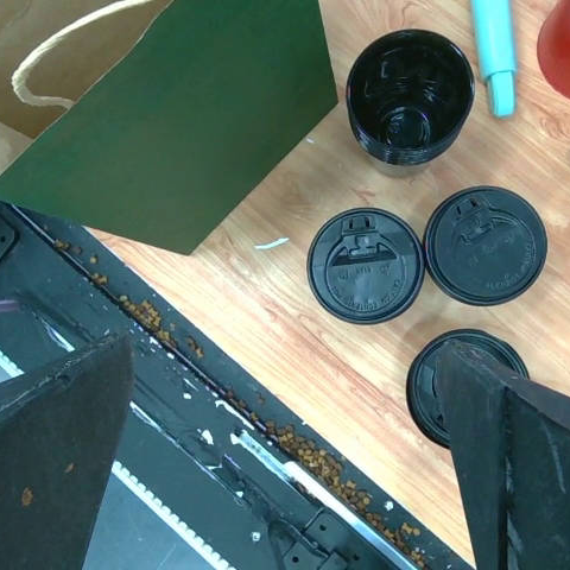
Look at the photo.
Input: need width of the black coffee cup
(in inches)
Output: 3.7
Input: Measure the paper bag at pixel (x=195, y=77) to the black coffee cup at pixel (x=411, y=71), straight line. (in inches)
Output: 7.8
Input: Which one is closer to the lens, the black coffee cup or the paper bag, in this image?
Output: paper bag
